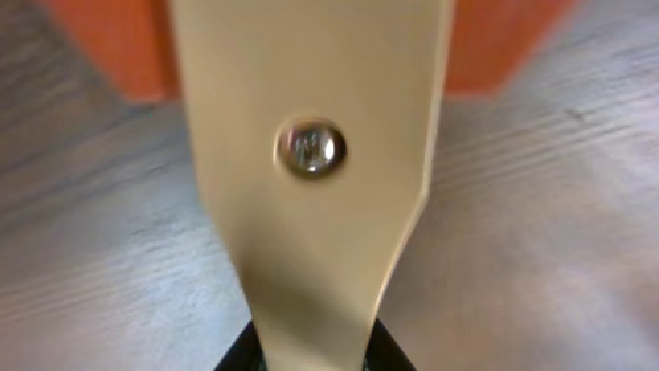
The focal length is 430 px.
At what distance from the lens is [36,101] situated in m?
0.075

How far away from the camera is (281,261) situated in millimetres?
65

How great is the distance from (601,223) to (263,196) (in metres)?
0.079

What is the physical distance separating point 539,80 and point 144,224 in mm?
83

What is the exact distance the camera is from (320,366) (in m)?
0.076

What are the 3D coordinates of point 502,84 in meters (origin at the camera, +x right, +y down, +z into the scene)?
(0.031, -0.018, 0.077)

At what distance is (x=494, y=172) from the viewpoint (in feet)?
0.287

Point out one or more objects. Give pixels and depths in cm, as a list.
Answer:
- pale wooden handle (311, 199): 6.1 cm

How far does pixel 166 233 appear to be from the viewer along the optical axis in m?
0.093

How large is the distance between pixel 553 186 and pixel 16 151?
10.7 centimetres

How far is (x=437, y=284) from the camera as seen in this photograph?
0.105 m

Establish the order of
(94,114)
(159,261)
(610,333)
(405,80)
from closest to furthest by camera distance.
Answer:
1. (405,80)
2. (94,114)
3. (159,261)
4. (610,333)

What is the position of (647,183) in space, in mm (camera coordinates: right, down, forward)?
(67, 0, 91)

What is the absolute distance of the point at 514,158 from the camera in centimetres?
8.6

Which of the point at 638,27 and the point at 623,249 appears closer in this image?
the point at 638,27

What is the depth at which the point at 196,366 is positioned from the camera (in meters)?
0.120

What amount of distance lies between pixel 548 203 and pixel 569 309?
0.127ft

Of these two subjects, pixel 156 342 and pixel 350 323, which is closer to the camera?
pixel 350 323
